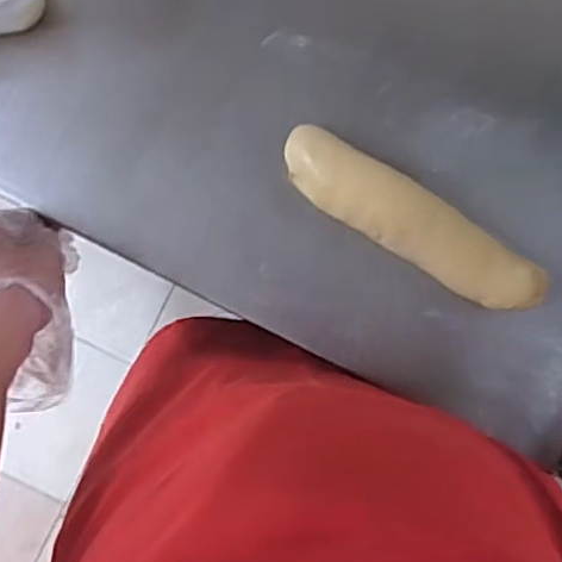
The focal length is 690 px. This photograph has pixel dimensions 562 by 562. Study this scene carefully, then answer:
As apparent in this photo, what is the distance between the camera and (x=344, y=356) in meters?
0.563

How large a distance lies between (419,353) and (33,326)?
0.990ft

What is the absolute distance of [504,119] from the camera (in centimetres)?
56.4

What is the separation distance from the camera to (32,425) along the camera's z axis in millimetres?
1424

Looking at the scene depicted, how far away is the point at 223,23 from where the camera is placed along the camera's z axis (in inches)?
21.58

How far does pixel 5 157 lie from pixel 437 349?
383 mm

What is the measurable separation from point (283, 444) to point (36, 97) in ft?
1.180

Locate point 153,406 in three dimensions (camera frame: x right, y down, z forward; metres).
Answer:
(-0.096, 0.095, 0.531)

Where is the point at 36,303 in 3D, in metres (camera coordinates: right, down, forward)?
(-0.165, 0.015, 0.480)

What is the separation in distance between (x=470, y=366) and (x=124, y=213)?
1.018 feet

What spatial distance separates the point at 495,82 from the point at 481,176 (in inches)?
3.24

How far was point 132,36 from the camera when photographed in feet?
1.814

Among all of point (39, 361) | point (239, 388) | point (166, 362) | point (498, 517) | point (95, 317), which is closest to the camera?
point (498, 517)

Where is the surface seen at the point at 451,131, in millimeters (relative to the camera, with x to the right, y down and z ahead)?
(143, -124, 561)

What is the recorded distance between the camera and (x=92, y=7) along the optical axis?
1.827ft

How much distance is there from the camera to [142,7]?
0.554 metres

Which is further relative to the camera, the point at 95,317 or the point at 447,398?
the point at 95,317

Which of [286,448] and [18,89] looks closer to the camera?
[286,448]

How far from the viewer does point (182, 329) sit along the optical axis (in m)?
0.731

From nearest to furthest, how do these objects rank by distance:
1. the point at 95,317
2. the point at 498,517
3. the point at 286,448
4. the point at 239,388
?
1. the point at 498,517
2. the point at 286,448
3. the point at 239,388
4. the point at 95,317

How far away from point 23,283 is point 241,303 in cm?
15.9

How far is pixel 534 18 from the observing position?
55.9cm
